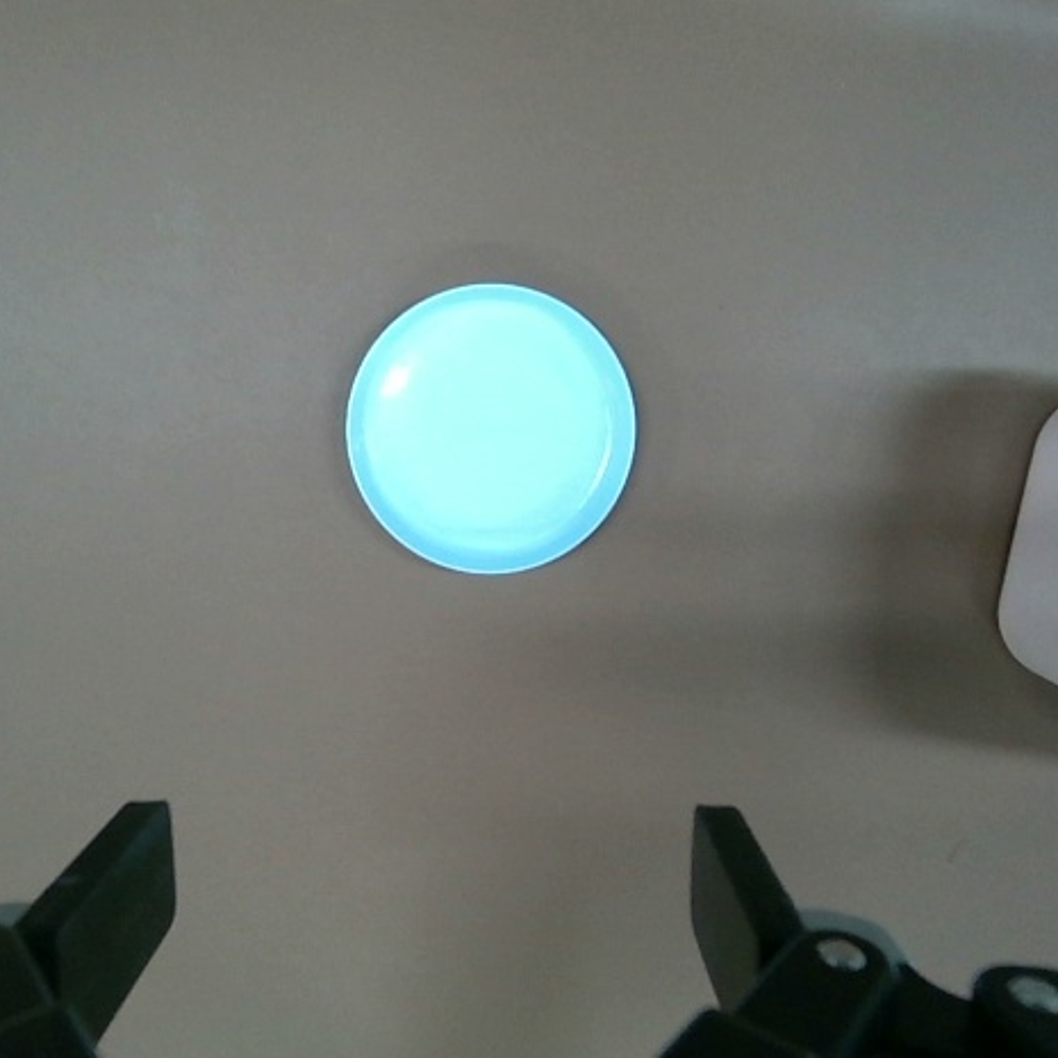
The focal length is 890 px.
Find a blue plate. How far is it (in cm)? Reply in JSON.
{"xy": [492, 415], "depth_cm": 58.0}
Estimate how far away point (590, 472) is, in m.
0.58
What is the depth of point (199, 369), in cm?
58.0
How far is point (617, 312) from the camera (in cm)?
58.2
